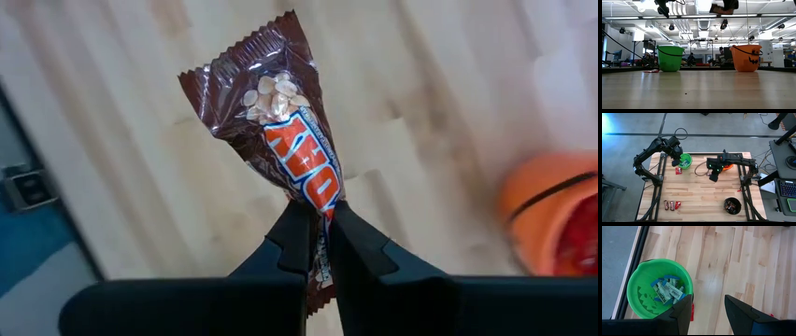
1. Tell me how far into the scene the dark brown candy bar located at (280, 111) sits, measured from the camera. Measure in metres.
0.095
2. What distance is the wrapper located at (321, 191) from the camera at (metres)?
0.096
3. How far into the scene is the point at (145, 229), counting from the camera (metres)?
0.407
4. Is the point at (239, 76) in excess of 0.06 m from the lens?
Yes
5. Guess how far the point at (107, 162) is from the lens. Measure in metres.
0.398
